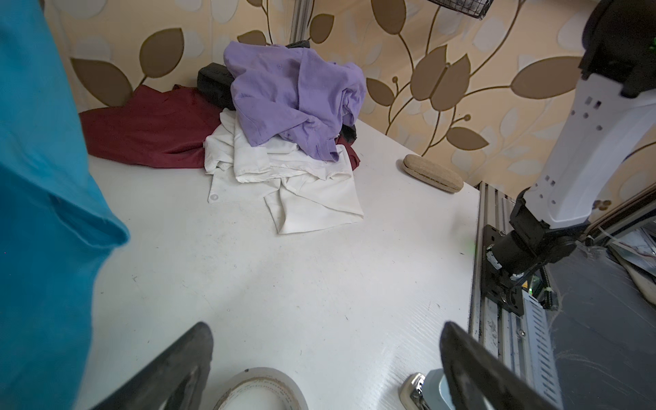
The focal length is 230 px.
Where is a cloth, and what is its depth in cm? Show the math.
Location: (306, 188)
Endpoints: (205, 156), (359, 204)
Span in the image = sqrt((359 - 205)^2 + (204 - 156)^2) = 161 px
True span ≈ 28.4 cm
Distance from the camera = focal length * true span / span in the image = 230 * 28.4 / 161 = 40.6 cm
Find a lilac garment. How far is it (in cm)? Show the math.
Location: (297, 96)
Endpoints: (231, 87), (358, 113)
Span in the image = sqrt((358 - 231)^2 + (113 - 87)^2) = 130 px
True span ≈ 26.4 cm
Distance from the camera = focal length * true span / span in the image = 230 * 26.4 / 130 = 46.7 cm
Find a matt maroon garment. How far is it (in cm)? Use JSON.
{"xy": [153, 133], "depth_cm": 39.0}
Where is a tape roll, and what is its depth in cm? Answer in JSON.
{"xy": [256, 378], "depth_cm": 20.0}
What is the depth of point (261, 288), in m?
0.297
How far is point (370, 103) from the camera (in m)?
0.761
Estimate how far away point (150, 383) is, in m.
0.063
